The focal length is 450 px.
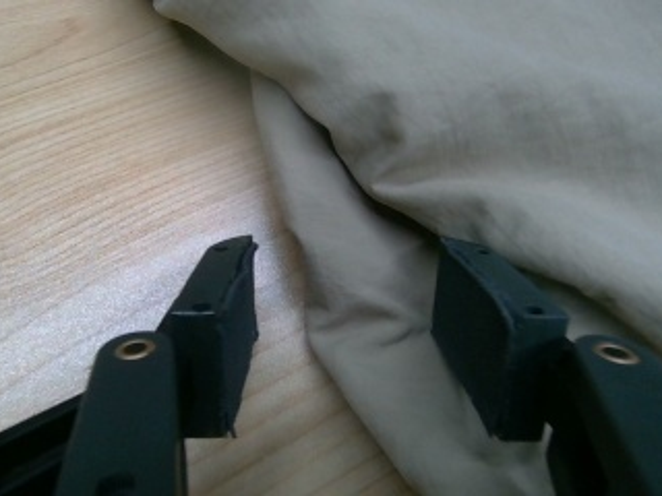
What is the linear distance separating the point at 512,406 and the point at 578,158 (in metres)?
0.068

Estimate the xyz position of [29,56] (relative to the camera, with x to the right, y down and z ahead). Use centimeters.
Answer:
(-9.5, -6.1, 13.5)

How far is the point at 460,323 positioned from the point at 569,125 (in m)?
0.060

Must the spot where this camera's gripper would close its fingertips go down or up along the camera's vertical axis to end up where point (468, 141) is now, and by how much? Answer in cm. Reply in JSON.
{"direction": "up", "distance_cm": 3.2}

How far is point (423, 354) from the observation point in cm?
9.3

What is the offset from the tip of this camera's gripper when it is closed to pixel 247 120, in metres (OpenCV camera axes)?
(-0.028, -0.047, 0.022)

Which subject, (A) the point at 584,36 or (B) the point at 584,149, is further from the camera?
(A) the point at 584,36

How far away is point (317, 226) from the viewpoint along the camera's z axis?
0.100 metres

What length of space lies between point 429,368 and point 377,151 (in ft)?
0.164

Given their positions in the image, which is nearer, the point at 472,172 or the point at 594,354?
the point at 594,354

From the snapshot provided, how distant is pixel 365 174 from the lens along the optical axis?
0.108m

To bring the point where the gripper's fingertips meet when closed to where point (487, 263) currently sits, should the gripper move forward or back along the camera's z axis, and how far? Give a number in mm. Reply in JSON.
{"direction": "back", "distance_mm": 27}

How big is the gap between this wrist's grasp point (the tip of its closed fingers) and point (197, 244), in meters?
0.038

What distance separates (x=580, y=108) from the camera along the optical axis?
0.112 m

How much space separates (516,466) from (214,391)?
0.057 m

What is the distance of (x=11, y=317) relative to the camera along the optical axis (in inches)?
3.94

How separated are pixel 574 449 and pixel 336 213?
0.205ft

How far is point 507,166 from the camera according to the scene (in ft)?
0.354

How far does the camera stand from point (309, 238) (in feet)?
0.323

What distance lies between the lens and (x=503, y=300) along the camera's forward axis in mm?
74

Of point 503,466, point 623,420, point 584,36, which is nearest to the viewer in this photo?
point 623,420

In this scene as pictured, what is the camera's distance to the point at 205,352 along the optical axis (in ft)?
0.227

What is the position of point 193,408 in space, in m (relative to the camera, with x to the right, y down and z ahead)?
(-0.022, 0.026, 0.071)

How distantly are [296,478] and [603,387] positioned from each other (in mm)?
63

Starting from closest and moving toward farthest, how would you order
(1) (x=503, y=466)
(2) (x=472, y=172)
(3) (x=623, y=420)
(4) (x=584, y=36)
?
(3) (x=623, y=420) < (1) (x=503, y=466) < (2) (x=472, y=172) < (4) (x=584, y=36)

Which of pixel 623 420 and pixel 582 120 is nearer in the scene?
pixel 623 420

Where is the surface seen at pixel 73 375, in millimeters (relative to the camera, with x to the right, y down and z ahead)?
(-58, 29, 97)
